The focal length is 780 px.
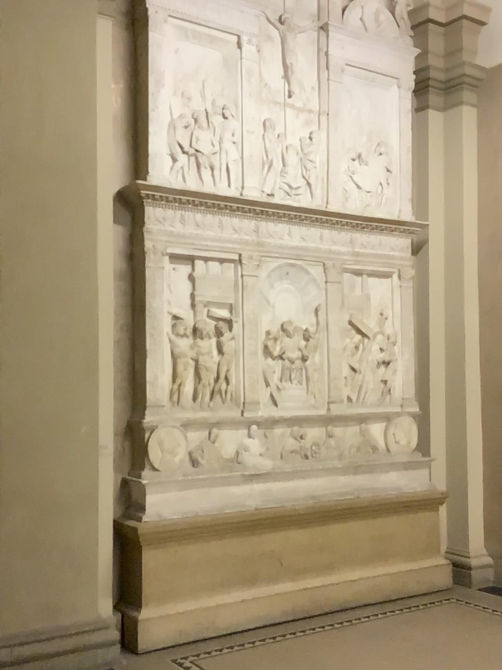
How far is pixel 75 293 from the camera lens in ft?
15.0

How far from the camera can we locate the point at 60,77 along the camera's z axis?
461cm

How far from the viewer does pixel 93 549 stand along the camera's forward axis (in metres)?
4.55

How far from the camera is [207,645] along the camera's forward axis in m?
4.71

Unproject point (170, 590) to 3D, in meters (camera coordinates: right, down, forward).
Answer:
(-0.50, 1.60, 4.85)

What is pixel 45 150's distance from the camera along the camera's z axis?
14.8 ft

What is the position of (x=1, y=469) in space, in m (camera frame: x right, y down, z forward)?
(-1.38, 0.74, 4.30)

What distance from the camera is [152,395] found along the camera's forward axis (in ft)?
16.2

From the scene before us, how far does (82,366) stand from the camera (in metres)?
4.59

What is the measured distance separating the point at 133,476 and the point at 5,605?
107 cm

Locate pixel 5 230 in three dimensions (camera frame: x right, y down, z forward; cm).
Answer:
(-138, -58, 439)

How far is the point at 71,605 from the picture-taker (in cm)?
444

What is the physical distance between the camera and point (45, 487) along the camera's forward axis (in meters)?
4.41
